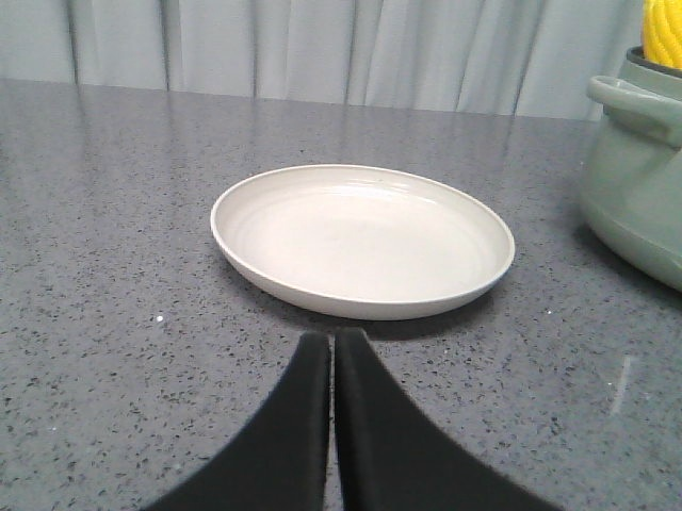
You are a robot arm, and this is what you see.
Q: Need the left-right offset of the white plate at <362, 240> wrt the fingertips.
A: Best guess: 0.028 m right.
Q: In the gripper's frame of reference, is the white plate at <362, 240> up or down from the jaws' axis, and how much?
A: It's 0.068 m down.
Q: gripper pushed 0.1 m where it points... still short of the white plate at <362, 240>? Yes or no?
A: yes
